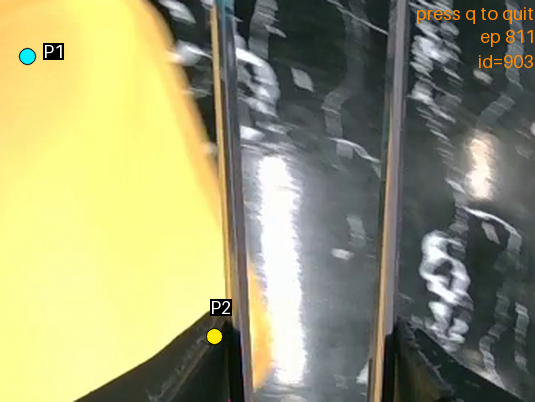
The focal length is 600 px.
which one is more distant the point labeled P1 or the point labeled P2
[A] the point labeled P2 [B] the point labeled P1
[B] the point labeled P1
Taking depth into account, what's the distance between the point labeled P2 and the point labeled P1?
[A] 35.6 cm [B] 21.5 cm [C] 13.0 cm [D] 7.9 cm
[B] 21.5 cm
